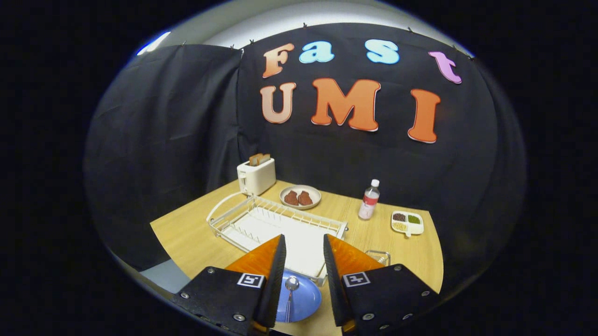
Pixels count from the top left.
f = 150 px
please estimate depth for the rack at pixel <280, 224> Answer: 515 mm.
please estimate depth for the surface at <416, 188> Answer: 617 mm.
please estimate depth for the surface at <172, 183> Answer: 740 mm.
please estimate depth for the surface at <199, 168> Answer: 894 mm.
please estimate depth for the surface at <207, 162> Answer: 935 mm.
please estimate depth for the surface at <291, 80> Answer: 725 mm.
